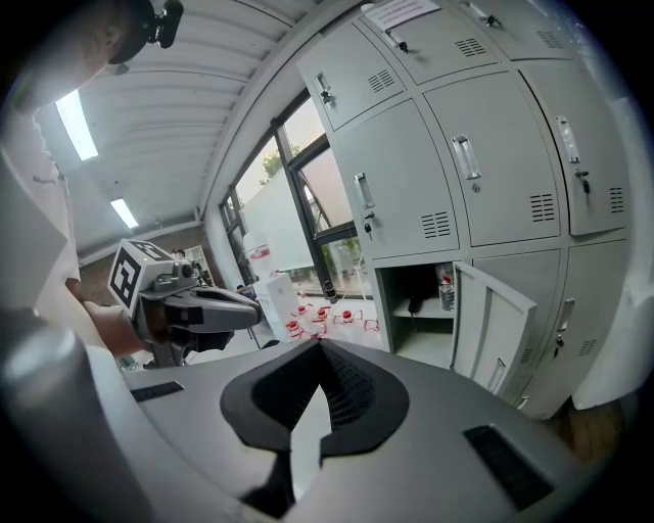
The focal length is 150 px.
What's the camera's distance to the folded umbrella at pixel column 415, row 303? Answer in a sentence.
Looking through the camera, the folded umbrella at pixel column 415, row 303 is about 544 mm away.
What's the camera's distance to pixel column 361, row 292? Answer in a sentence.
Looking through the camera, pixel column 361, row 292 is about 1573 mm away.
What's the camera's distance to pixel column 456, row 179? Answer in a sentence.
Looking through the camera, pixel column 456, row 179 is about 288 mm away.
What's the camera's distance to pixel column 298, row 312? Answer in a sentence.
Looking through the camera, pixel column 298, row 312 is about 1465 mm away.
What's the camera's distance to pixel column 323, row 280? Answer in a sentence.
Looking through the camera, pixel column 323, row 280 is about 1769 mm away.
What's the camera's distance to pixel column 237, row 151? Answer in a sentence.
Looking through the camera, pixel column 237, row 151 is about 1912 mm away.
